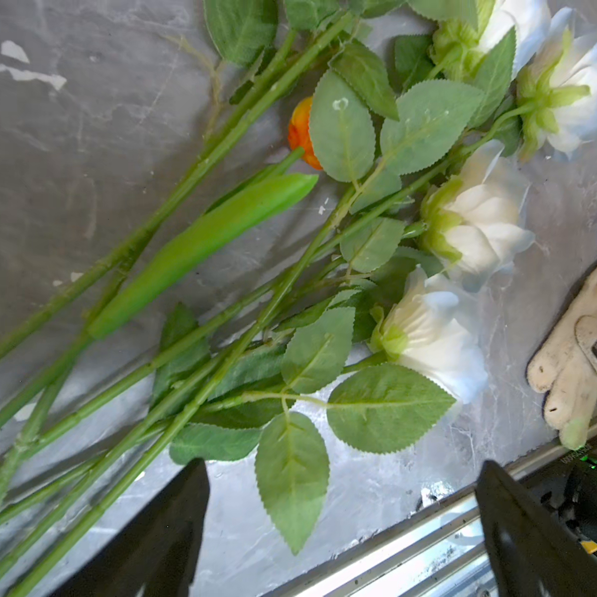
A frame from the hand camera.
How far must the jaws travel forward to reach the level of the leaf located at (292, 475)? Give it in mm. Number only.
37
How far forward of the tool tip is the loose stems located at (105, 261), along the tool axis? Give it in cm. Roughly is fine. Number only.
8
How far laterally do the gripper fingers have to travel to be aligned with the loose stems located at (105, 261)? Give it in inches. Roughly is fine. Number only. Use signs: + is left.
+4
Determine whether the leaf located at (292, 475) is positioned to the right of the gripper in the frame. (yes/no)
No
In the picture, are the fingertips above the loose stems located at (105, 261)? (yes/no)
No
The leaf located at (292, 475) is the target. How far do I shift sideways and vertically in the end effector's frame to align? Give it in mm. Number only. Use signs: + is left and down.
(+21, +51)
